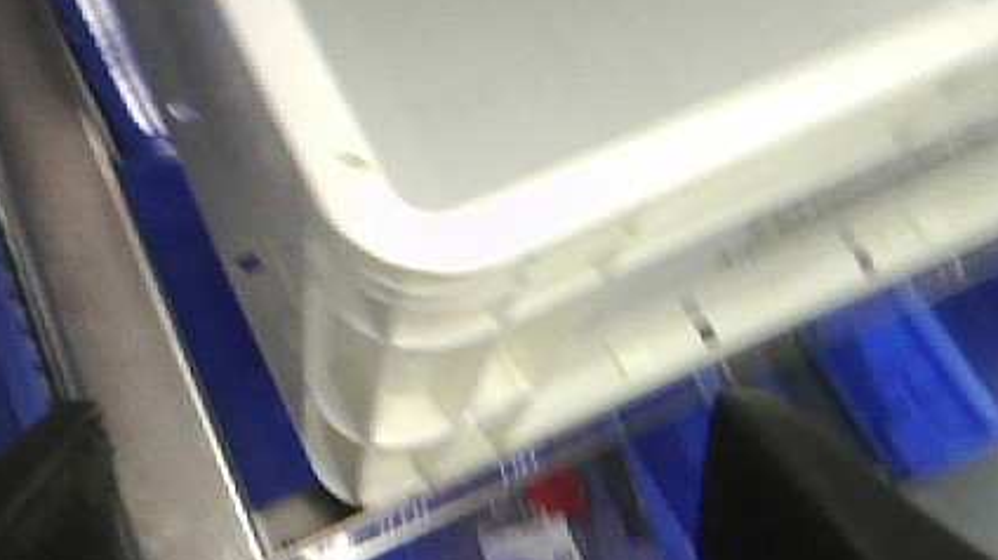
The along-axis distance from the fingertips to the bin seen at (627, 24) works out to 40.9 centimetres.
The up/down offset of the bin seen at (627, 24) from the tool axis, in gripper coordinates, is 5.4 centimetres down.
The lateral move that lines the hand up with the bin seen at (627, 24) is 10.4 centimetres right.
